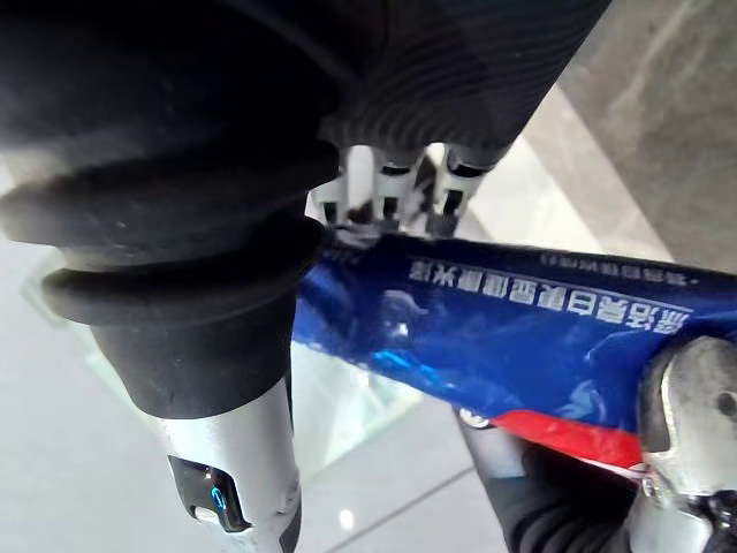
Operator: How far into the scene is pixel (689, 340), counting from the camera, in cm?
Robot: about 7.2 centimeters
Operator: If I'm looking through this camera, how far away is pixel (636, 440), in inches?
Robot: about 3.0 inches
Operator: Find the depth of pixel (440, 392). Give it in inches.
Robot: about 4.1 inches
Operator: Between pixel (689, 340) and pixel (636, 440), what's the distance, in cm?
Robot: about 2.5 centimeters
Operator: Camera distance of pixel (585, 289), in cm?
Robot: about 8.4 centimeters
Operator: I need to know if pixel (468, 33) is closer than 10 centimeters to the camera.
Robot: yes
